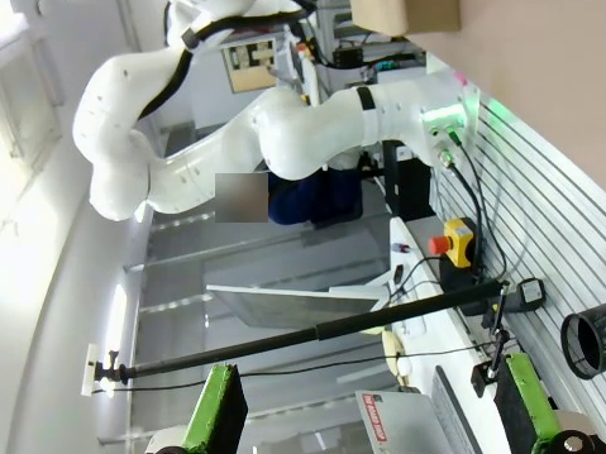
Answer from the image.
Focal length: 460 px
(1) I'm trying to figure out how much farther back the spot at pixel (x=211, y=86) is than the spot at pixel (x=20, y=424). Any idea?
Solution: The spot at pixel (x=211, y=86) is 3.23 meters farther back.
(2) Say the depth of the spot at pixel (x=338, y=433).
Solution: I'd say 2.69 meters.
(3) Distance of the spot at pixel (x=509, y=157) from the lens?
Solution: It's 0.71 meters away.
